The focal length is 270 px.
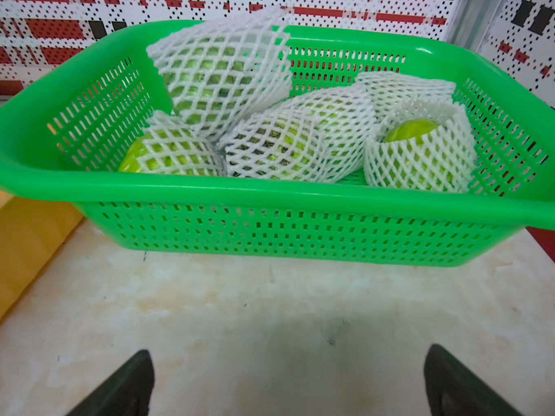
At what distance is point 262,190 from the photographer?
137mm

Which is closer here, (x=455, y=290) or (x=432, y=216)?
(x=432, y=216)

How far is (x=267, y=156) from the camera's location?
19.5 centimetres

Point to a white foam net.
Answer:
(296, 140)

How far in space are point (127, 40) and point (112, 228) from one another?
7.67 inches

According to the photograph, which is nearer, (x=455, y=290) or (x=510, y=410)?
(x=510, y=410)

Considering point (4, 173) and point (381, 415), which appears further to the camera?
point (381, 415)

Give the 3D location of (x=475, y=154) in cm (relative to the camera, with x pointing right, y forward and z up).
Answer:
(15.6, 21.3, 4.0)

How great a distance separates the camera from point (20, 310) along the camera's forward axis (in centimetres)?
18.3

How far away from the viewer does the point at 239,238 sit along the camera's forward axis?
190 millimetres

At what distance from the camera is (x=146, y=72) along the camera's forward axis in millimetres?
295

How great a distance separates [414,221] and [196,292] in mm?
155

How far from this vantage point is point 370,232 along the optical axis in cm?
17.5

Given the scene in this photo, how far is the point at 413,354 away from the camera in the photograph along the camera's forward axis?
7.03 inches

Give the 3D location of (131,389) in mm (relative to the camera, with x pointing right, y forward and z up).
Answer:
(-45, 85, -52)

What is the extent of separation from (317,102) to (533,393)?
0.241 meters

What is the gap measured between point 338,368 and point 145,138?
0.187 meters

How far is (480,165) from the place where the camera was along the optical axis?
9.46 inches
